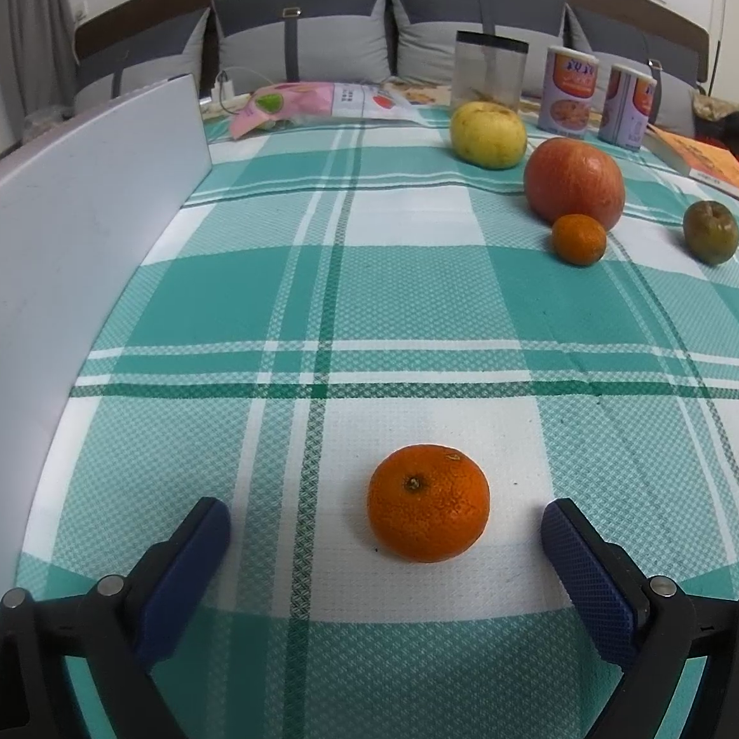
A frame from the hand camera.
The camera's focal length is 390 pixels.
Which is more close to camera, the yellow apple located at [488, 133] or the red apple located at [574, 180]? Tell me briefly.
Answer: That's the red apple.
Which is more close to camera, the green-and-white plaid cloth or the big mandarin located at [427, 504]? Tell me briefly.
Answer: That's the big mandarin.
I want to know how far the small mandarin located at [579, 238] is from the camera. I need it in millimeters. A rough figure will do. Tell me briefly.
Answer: Roughly 177 millimeters from the viewpoint.
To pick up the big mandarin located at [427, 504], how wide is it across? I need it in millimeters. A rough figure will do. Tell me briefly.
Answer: My estimate is 32 millimeters.
